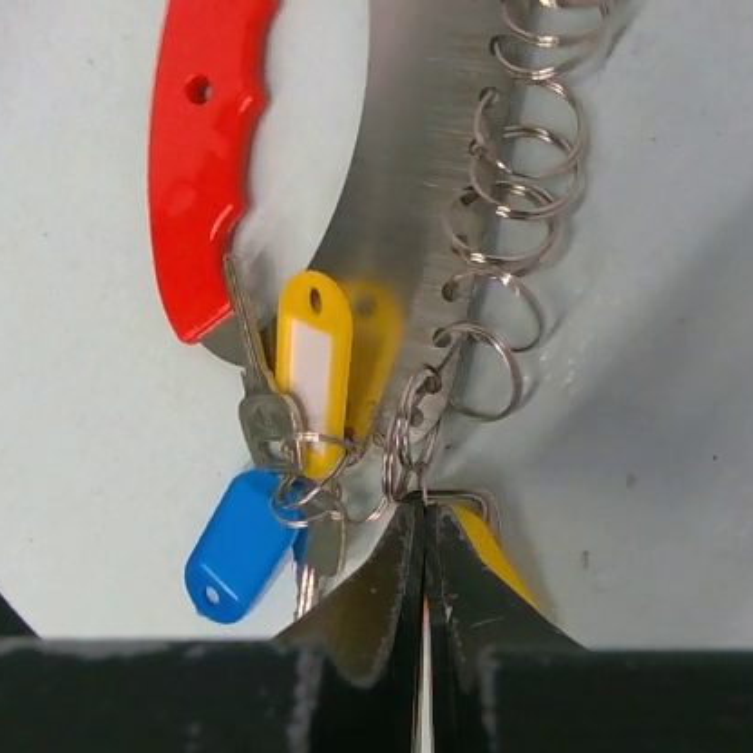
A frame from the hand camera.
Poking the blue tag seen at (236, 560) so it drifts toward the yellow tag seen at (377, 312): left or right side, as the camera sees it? left
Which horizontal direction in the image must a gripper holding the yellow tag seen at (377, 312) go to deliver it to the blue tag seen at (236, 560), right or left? left
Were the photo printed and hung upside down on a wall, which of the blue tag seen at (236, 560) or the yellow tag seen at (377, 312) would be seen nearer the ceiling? the blue tag
